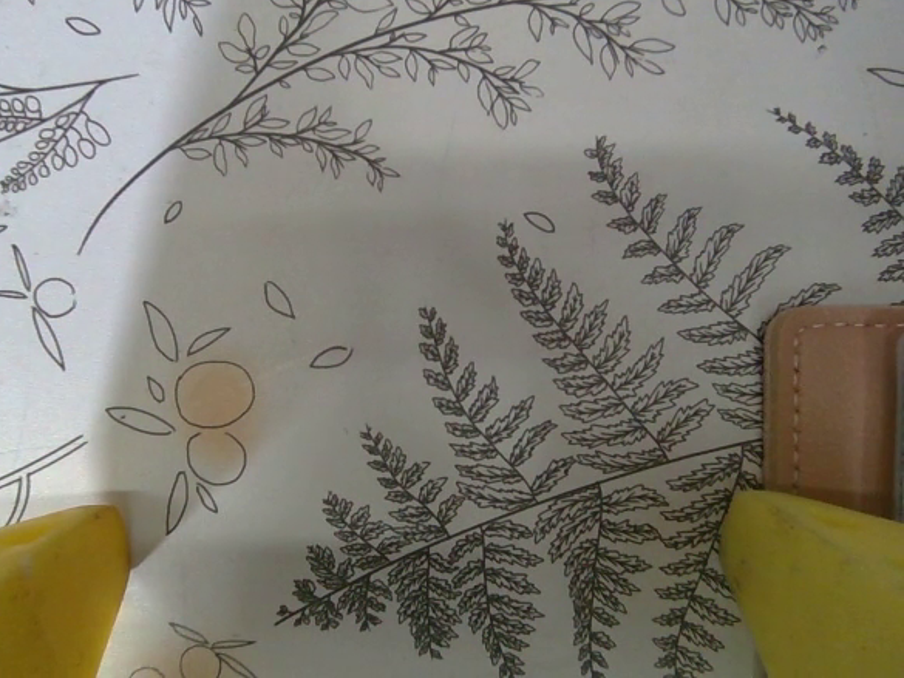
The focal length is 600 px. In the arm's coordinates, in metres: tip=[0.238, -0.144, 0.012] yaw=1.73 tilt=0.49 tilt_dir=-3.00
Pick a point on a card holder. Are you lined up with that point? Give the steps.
Card holder: pixel (830, 380)
Spot straight below the gripper: (426, 526)
Gap right in the picture ≈ 0.060 m
Gap up in the picture ≈ 0.023 m
Picture right, in the arm's axes = (cos(yaw), sin(yaw)) = (cos(1.73), sin(1.73)) = (-0.159, 0.987)
Picture up, in the arm's axes = (-sin(yaw), cos(yaw)) = (-0.987, -0.159)
Move = gap right · picture right + gap up · picture up = 0.060 · (-0.159, 0.987) + 0.023 · (-0.987, -0.159) = (-0.032, 0.056) m
Goal = tip + move = (0.238, -0.144) + (-0.032, 0.056) = (0.206, -0.088) m
Distance to move = √((-0.032)² + 0.056²) = 0.064 m
Lined up (within 0.02 m)? 0.064 ≥ 0.02, so no
